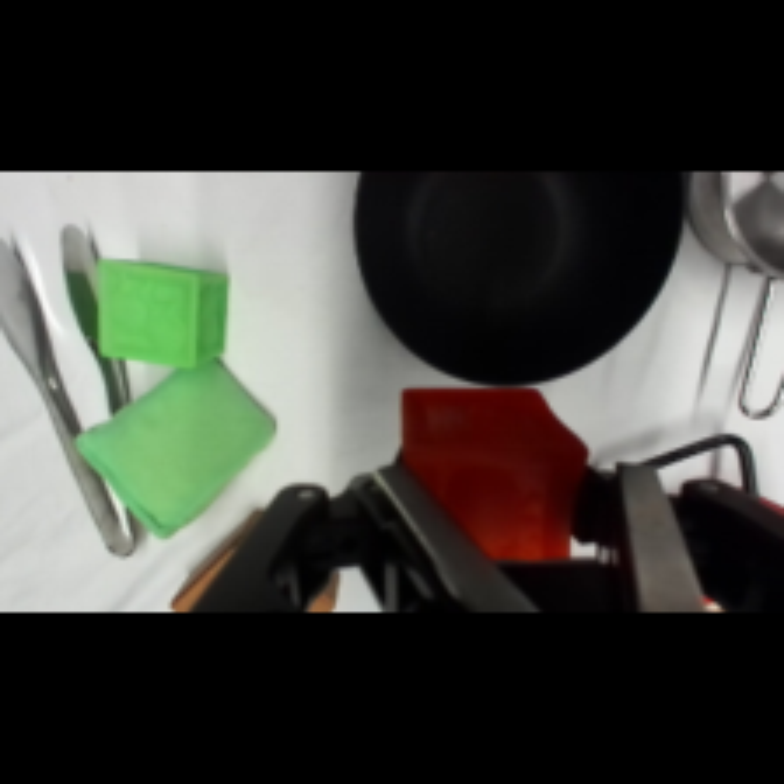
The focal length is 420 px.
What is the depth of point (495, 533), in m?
0.13
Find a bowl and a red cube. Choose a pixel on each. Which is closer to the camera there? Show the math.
Bowl: pixel (519, 271), depth ~ 29.2 cm
Red cube: pixel (491, 474), depth ~ 12.3 cm
Compare the depths: 12.3 < 29.2
Closer: red cube
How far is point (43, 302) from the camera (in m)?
0.29
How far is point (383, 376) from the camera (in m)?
0.31
